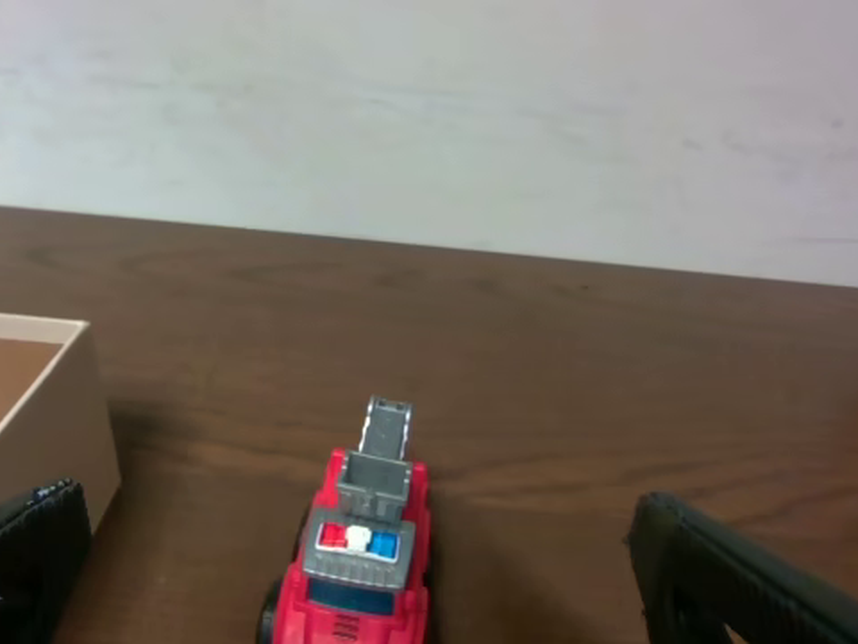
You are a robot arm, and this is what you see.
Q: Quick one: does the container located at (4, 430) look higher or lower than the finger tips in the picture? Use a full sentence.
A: In the picture, the container located at (4, 430) appears higher than the finger tips.
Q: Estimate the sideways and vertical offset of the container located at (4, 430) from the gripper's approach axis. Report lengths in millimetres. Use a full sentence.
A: To center the container located at (4, 430) on the tool axis, the gripper moves 124mm to the left and 49mm down.
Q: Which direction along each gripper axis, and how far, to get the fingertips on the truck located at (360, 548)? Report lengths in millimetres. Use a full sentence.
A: The TCP reaches the truck located at (360, 548) after a tool-frame translation of 2mm to the right, 91mm down and 84mm forward.
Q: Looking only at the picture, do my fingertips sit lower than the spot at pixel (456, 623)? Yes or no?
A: No.
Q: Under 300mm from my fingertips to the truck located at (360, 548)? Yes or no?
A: Yes.
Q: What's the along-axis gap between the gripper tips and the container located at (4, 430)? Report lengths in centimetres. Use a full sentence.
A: Along the gripper's pointing direction, the container located at (4, 430) lies ahead of the fingertips by 10cm.
